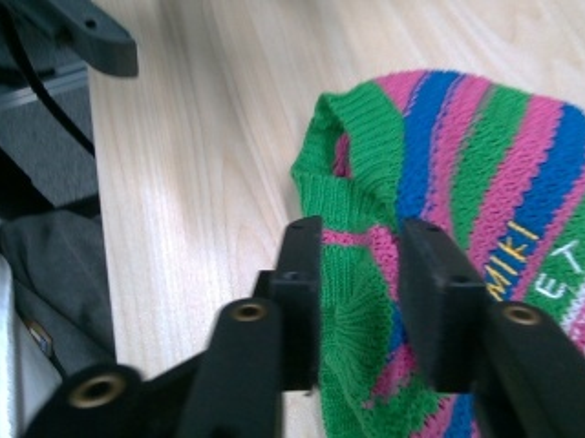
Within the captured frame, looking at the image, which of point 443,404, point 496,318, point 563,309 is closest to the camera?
point 496,318

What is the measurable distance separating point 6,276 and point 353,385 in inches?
11.39

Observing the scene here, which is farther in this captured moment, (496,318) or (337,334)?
(337,334)

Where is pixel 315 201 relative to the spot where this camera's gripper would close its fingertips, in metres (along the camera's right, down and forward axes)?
(-0.007, -0.016, 0.054)

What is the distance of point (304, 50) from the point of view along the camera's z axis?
0.231 meters

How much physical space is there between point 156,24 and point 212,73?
62 millimetres

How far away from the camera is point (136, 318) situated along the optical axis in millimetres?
184

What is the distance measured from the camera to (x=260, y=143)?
0.210 metres

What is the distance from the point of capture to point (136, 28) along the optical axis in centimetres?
26.1

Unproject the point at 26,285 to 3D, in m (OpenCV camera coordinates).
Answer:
(-0.202, 0.051, 0.315)

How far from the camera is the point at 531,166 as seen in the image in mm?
149

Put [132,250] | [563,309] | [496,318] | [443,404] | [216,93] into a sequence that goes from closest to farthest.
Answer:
[496,318], [443,404], [563,309], [132,250], [216,93]

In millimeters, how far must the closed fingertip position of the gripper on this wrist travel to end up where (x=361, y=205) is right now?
48

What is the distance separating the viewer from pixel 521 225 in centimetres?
14.5

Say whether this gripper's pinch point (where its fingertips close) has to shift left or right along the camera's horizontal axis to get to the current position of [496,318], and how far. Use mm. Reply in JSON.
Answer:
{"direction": "right", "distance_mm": 18}

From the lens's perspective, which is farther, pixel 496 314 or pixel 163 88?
pixel 163 88

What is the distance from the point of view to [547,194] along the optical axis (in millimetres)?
145

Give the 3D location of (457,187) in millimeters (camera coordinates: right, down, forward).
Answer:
(65, -13, 151)

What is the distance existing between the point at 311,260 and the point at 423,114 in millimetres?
105

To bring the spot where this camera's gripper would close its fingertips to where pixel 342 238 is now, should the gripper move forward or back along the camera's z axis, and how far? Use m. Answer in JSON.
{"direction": "forward", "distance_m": 0.042}

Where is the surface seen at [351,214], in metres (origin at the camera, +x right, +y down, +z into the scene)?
(0.024, -0.002, 0.157)

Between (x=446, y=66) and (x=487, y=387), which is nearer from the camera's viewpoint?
(x=487, y=387)

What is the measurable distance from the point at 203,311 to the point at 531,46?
0.217m

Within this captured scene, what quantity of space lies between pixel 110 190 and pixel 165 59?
9.0 centimetres

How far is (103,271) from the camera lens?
1.045 feet

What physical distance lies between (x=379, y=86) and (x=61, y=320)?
266mm

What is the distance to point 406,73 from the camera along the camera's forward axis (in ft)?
0.562
